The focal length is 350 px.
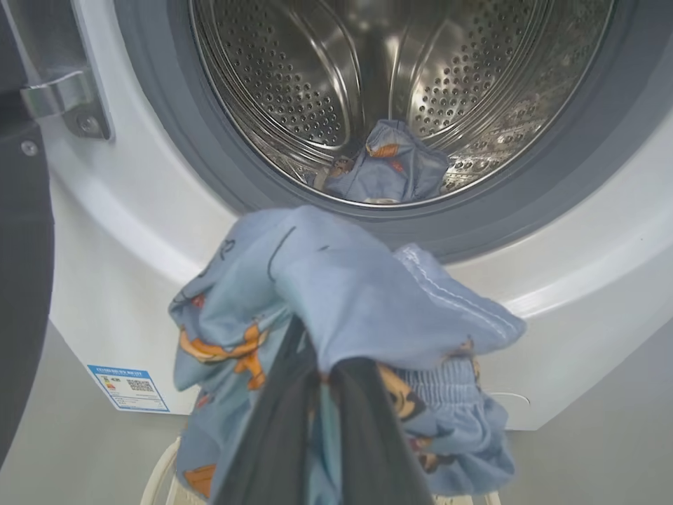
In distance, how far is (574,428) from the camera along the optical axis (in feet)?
1.689

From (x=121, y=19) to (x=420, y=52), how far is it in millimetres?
440

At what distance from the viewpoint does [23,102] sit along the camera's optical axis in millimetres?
159

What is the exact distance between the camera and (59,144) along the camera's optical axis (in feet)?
0.676

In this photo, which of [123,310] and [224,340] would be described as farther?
[123,310]

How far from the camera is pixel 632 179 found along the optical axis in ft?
0.793

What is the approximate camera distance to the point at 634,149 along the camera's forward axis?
0.226 meters

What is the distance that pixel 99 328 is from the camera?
12.17 inches

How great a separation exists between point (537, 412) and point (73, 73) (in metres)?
0.569

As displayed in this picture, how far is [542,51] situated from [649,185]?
1.096 feet

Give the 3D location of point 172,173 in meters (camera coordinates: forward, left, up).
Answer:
(0.231, 0.113, 0.054)

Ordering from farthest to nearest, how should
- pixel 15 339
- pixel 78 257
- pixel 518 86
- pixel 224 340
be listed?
pixel 518 86
pixel 78 257
pixel 15 339
pixel 224 340

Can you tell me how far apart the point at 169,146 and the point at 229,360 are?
0.170 m

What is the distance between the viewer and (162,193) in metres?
0.241

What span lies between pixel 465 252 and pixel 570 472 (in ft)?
1.350

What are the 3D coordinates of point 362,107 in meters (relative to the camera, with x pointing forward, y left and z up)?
(0.550, -0.040, 0.236)

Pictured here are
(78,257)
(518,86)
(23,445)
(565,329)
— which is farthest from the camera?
(518,86)

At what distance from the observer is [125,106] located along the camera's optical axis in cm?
19.9

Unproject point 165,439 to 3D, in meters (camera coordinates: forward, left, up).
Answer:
(0.438, 0.221, -0.241)

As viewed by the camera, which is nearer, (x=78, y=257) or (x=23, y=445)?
(x=78, y=257)

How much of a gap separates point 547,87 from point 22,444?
81.7 centimetres

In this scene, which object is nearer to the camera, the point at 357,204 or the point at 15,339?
the point at 15,339

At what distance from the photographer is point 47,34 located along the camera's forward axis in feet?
0.540
